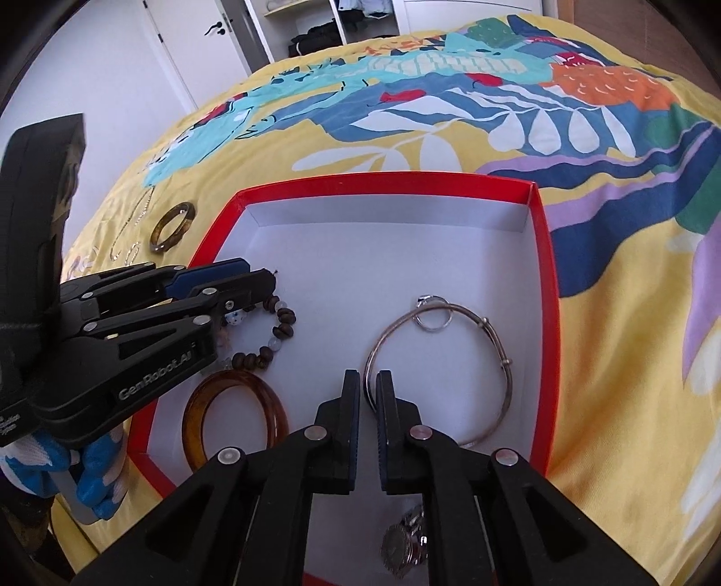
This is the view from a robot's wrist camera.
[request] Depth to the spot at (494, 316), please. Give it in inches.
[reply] ~5.0 inches
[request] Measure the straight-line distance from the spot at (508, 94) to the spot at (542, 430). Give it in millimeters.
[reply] ~378 millimeters
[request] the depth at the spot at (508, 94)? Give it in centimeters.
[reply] ~24.4 centimeters
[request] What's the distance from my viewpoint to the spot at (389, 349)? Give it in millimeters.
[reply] ~135 millimeters
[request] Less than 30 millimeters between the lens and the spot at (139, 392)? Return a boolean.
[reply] False
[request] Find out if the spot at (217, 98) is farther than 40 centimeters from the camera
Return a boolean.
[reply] True
